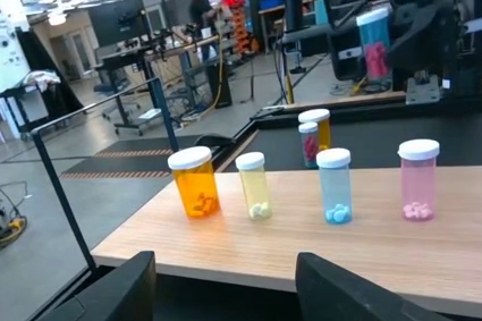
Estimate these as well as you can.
* **fingers to the yellowish forward along the tool axis (m):** 0.240
* **the yellowish left-right relation to gripper:** right
